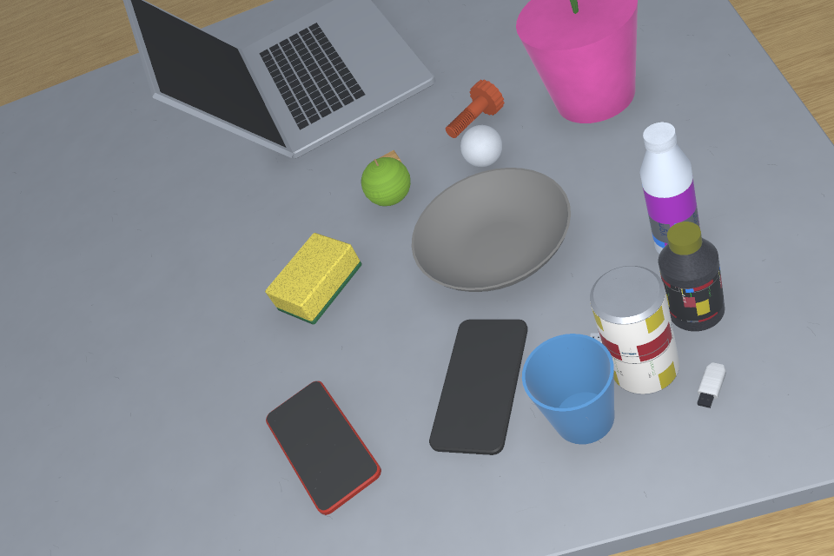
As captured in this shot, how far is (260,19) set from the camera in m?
1.597

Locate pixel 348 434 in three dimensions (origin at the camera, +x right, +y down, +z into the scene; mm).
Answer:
(-72, 165, 923)

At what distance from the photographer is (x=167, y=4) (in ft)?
10.720

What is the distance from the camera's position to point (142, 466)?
1.000 meters

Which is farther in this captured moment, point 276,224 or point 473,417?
point 276,224

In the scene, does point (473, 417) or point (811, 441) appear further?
point (473, 417)

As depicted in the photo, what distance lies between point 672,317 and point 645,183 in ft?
0.448

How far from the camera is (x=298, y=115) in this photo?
52.40 inches

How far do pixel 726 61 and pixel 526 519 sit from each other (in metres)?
0.652

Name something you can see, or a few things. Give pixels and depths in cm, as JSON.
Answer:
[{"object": "bowl", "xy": [491, 229], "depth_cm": 105.4}, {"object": "phone", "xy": [479, 387], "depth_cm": 90.7}]

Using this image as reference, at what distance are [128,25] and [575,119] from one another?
259.2 cm

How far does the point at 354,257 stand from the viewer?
1.077 meters

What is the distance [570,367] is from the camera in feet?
2.778

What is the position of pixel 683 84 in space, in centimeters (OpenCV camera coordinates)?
(33.7, -24.4, 111.3)

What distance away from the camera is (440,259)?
1036mm

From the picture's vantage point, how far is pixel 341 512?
0.875 meters

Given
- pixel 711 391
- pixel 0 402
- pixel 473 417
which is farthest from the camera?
pixel 0 402

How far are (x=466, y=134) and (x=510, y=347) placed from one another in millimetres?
316
